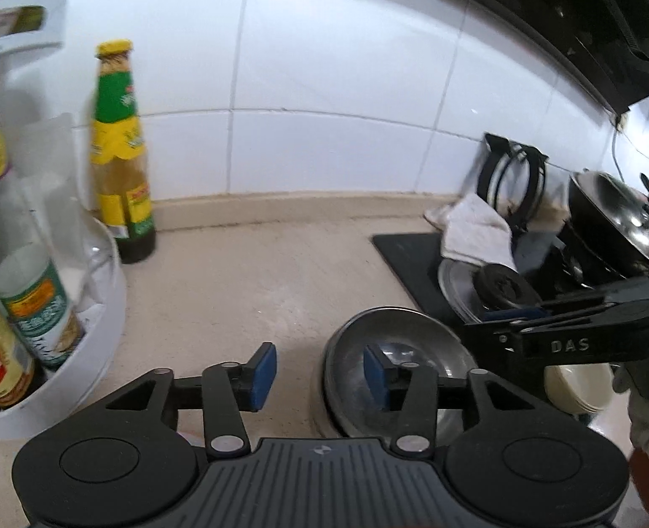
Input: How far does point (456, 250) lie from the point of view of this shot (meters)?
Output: It's roughly 0.470 meters from the lens.
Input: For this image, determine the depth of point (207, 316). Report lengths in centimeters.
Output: Approximately 31.7 centimeters.
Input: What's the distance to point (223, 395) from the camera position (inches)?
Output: It's 3.2 inches away.
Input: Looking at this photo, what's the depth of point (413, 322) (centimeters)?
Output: The depth is 21.7 centimeters.
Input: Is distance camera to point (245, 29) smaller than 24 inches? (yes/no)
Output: yes
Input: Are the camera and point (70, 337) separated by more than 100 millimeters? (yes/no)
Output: yes
